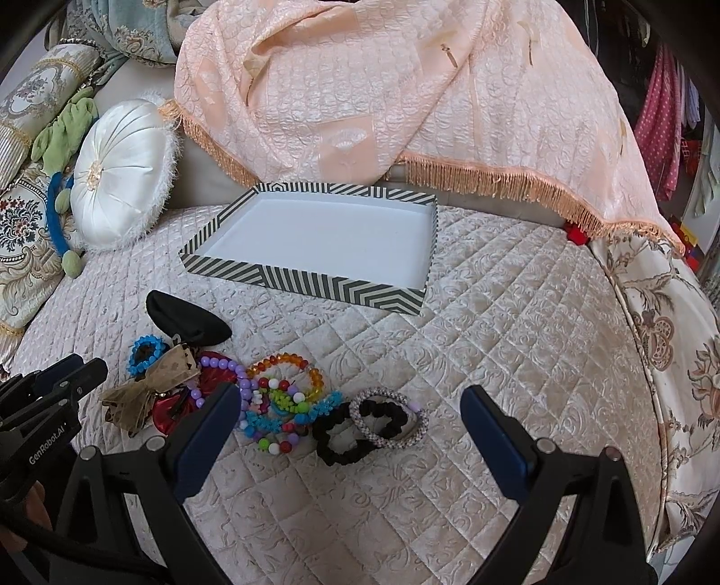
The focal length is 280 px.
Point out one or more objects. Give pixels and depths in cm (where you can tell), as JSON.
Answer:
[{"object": "orange bead bracelet", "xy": [288, 365]}, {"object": "black scrunchie", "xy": [342, 439], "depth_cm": 19.9}, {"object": "grey beaded bangle", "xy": [389, 416]}]

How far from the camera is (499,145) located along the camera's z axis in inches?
13.18

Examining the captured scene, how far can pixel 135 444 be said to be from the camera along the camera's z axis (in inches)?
7.25

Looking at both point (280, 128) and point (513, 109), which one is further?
point (280, 128)

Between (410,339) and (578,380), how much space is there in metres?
0.193

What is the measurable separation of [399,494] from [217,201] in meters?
0.657

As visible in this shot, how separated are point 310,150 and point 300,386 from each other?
394 mm

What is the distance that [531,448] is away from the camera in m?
0.061

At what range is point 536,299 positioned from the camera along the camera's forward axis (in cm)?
28.6

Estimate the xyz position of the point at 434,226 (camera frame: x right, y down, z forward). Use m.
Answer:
(0.113, -0.106, 0.335)

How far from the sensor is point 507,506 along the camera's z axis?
14.3 centimetres

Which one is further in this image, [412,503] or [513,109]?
[513,109]

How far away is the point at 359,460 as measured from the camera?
0.580 ft

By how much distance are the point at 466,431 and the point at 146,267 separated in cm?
52.3

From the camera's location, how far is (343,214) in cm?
42.4

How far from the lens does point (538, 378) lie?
0.711 feet

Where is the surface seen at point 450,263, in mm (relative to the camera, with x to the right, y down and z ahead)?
(133, -57, 337)

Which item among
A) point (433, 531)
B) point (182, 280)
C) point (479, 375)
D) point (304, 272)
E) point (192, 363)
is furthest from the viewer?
point (182, 280)
